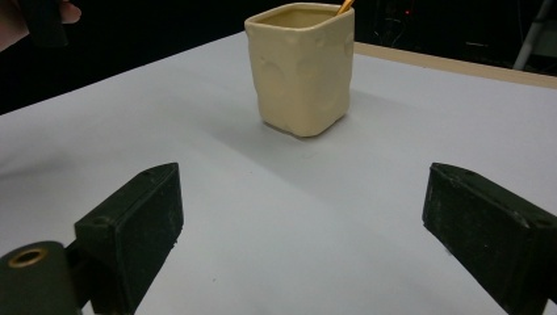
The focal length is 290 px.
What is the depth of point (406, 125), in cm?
29.3
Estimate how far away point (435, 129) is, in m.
0.283
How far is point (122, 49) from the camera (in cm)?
79.7
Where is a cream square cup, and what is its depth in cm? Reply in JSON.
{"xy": [300, 36], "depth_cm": 22.5}
